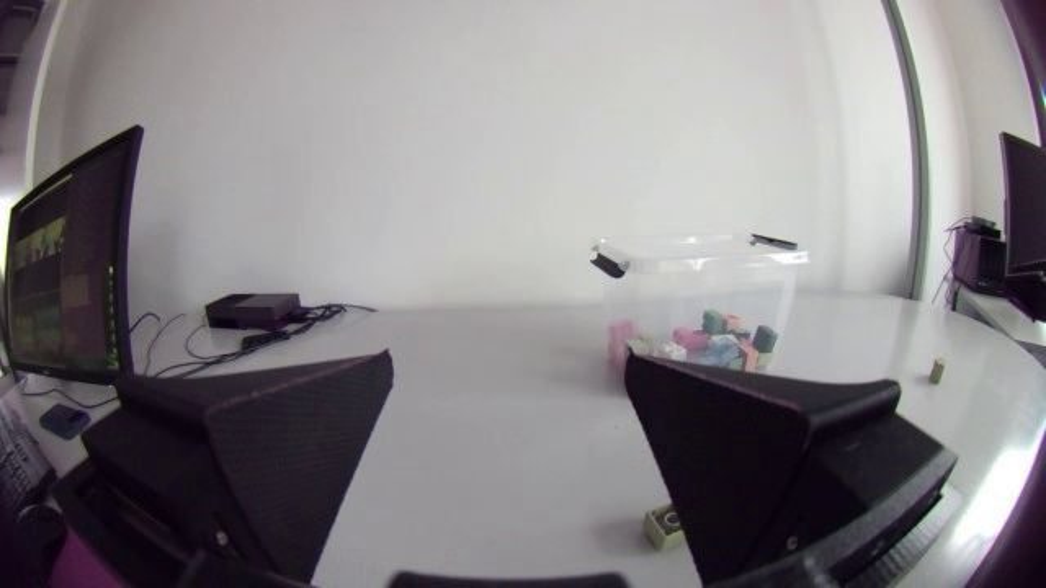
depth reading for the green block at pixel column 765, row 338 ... 40.9 cm
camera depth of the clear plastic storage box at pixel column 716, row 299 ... 37.9 cm
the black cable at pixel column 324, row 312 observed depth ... 76.1 cm
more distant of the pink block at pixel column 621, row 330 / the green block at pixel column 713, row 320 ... the pink block
